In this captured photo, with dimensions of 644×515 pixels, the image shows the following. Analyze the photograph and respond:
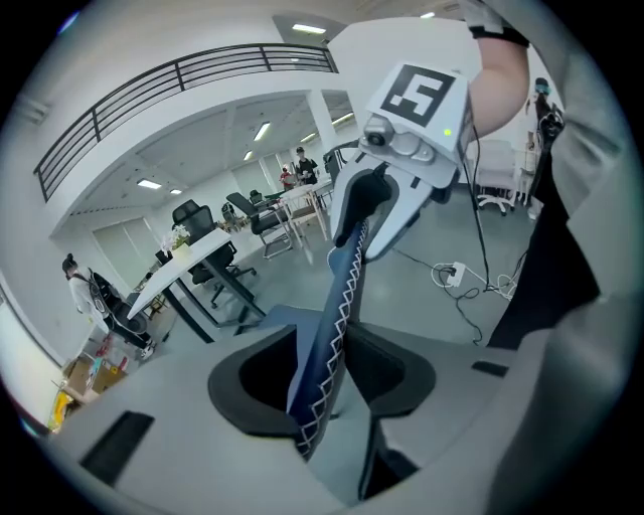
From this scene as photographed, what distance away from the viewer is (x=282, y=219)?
1799mm

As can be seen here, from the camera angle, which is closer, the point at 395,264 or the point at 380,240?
the point at 380,240

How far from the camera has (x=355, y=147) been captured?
6.029 feet

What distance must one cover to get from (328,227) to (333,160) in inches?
42.94

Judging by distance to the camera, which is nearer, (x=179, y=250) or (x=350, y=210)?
(x=350, y=210)

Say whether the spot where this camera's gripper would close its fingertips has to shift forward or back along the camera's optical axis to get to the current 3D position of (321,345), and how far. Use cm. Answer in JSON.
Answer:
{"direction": "back", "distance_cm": 2.2}

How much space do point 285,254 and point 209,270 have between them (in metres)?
1.171

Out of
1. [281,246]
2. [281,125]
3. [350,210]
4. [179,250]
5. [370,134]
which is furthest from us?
[281,125]

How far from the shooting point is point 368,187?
0.545ft

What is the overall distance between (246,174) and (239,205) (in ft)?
13.454

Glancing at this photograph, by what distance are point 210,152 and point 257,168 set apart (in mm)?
1897

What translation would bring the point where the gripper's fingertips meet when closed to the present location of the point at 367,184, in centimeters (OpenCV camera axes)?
(4.6, -13.4, 5.2)

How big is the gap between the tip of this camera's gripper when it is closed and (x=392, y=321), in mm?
901

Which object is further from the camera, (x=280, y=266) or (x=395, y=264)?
(x=280, y=266)

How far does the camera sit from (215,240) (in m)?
0.748

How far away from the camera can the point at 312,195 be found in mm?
1594

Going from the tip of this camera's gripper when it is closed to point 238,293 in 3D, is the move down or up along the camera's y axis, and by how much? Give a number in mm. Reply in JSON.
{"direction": "down", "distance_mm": 200}

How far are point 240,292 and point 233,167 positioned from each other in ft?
18.078

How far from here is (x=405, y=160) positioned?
0.120 metres

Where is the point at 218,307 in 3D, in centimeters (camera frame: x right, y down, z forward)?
(-115.4, 60.2, 148.1)

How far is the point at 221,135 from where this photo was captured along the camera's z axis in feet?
8.534

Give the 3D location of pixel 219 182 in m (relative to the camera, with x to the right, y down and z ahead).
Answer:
(-3.533, -2.513, 4.455)

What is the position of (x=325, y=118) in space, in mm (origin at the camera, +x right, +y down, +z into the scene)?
(84, -2518, 2250)

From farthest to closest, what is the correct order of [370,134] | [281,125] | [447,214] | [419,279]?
[281,125]
[447,214]
[419,279]
[370,134]

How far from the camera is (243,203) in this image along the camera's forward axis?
5.787ft

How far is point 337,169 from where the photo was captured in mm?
2210

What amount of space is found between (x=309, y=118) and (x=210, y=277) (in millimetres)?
4954
